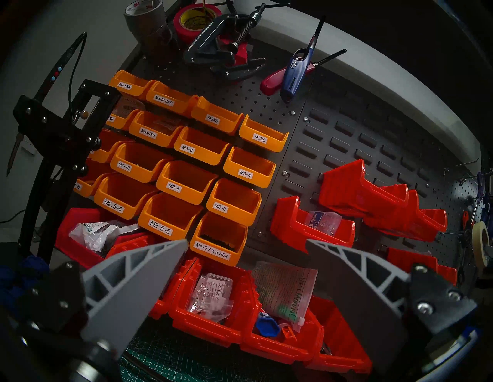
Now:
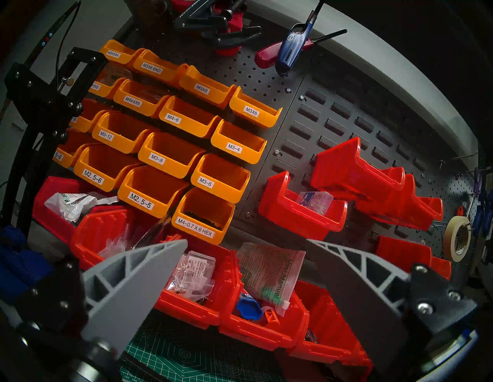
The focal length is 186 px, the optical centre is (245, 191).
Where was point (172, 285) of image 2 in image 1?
[194, 307]
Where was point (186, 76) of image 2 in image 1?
[197, 107]
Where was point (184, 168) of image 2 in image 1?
[200, 195]
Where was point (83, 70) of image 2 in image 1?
[97, 104]
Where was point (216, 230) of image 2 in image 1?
[232, 253]
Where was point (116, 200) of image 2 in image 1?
[137, 227]
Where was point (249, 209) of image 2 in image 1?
[261, 228]
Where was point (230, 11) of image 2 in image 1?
[235, 44]
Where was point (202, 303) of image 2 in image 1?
[222, 322]
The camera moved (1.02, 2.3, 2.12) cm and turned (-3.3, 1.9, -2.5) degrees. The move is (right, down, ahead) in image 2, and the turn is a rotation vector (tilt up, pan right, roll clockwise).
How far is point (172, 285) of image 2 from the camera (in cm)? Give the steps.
Same point in image 1: (194, 307)
Lens distortion: too large to triangulate
Depth: about 24.9 cm
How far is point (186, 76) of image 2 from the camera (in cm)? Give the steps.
Same point in image 1: (197, 107)
Lens distortion: too large to triangulate
Depth: about 31.9 cm
